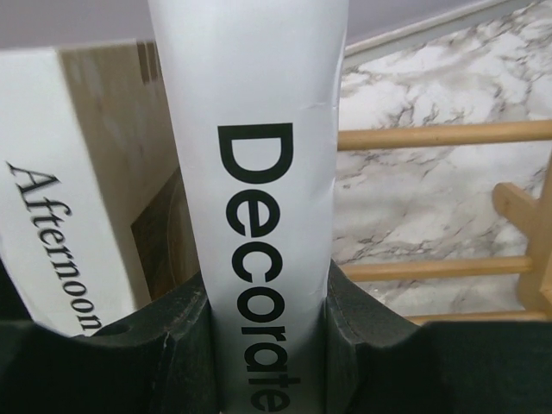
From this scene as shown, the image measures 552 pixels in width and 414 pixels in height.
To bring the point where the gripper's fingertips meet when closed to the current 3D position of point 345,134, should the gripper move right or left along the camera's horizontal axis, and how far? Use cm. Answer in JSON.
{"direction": "right", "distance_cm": 5.1}

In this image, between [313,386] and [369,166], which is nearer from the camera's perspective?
[313,386]

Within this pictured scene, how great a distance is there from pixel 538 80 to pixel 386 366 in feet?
1.630

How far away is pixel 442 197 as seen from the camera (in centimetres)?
37.7

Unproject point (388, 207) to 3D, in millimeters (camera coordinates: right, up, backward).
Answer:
(116, -1, -378)

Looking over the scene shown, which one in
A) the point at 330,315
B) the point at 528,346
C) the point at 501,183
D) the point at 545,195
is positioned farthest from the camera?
the point at 501,183

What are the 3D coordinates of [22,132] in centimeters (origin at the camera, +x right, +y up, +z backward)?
(-7.3, 2.1, -10.9)

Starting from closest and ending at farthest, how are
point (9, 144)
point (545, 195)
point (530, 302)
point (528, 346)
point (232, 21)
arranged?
point (528, 346) < point (232, 21) < point (9, 144) < point (545, 195) < point (530, 302)

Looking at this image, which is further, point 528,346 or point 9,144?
point 9,144

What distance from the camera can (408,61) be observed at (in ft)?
1.438

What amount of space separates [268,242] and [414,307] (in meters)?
0.301

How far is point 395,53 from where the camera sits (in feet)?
1.459

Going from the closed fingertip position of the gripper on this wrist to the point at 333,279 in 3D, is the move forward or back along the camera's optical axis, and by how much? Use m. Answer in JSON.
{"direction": "back", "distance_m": 0.041}

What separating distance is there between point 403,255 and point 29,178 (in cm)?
32.1

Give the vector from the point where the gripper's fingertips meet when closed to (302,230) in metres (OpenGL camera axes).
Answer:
(0.007, 0.015, 0.064)

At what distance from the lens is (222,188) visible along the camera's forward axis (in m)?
0.081

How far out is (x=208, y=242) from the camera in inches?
3.48

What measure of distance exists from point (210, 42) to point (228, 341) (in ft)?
0.242

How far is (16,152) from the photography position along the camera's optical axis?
11.2cm

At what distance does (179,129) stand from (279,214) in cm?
2.7

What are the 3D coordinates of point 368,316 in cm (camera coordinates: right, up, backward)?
(2.0, -2.4, -8.0)

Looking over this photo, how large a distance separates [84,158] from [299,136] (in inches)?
2.81

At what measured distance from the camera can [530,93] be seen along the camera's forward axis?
0.410 meters

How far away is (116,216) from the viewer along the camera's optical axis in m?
0.126

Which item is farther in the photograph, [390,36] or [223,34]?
[390,36]

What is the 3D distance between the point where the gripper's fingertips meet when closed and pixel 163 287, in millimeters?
49

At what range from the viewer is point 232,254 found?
0.089m
